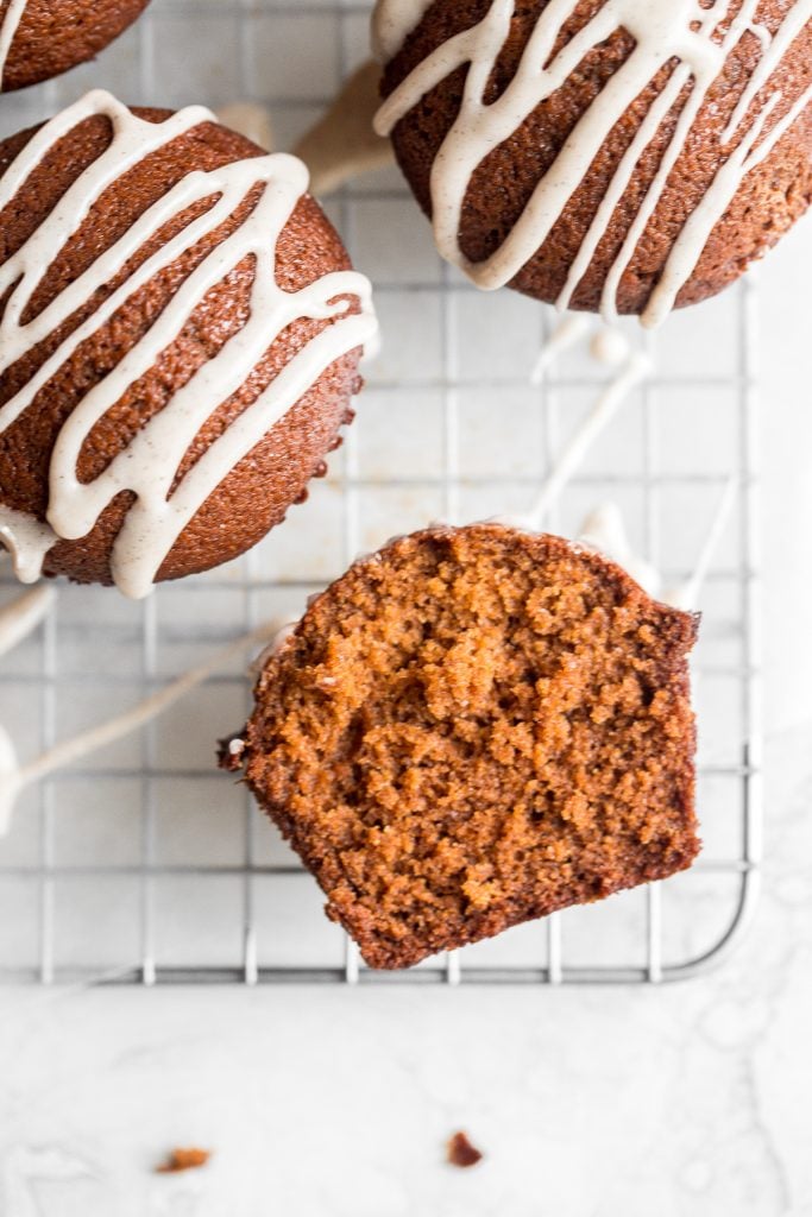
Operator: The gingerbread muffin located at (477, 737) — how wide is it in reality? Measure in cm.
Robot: 6.6 centimetres.
